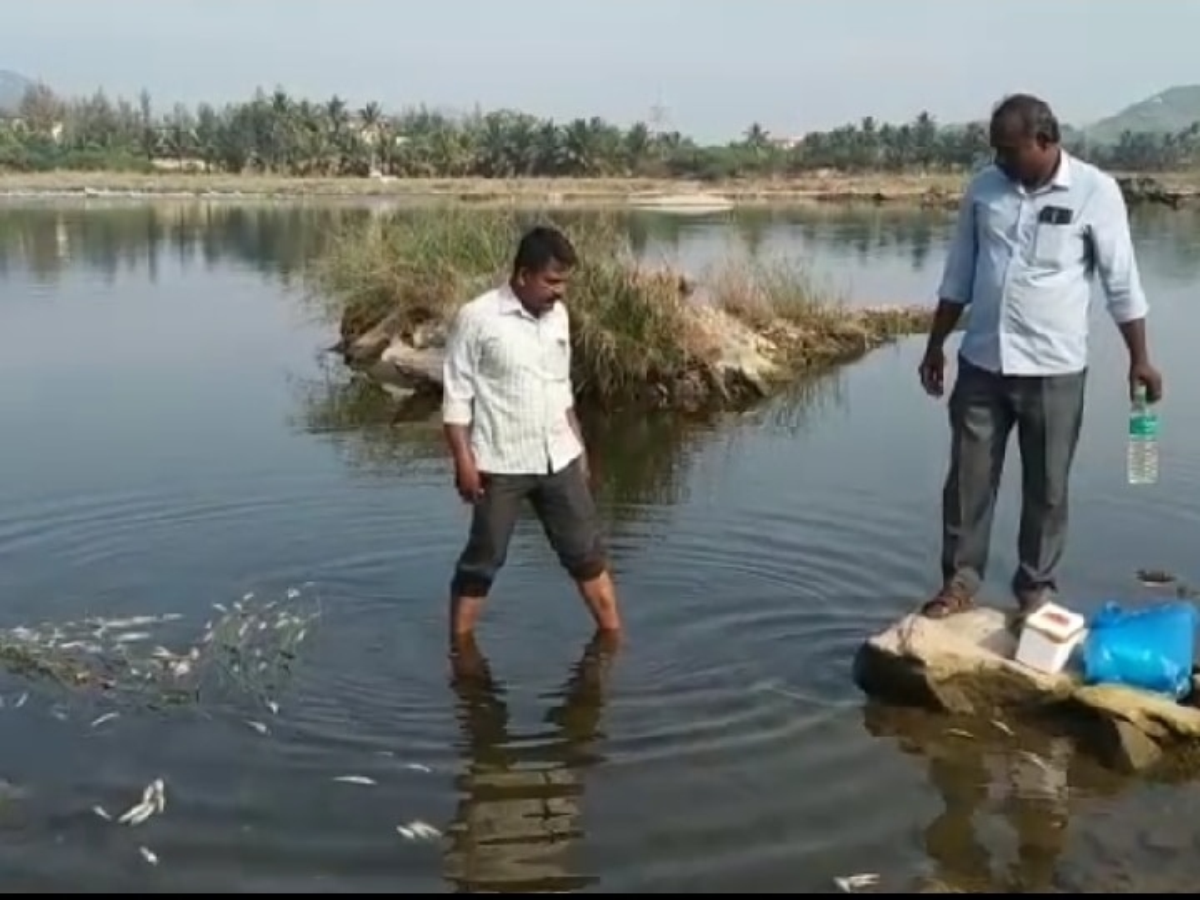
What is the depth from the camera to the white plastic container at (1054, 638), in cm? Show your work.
Opposite edges: (1063, 606), (1036, 670)
Physical span across the view ≈ 27.8 cm
Span in the image = √((1063 − 1036)² + (670 − 606)²) = 69 px
Focal length ≈ 1500 px
Depth = focal length × physical span ÷ span in the image = 1500 × 27.8 ÷ 69 = 604.3 cm
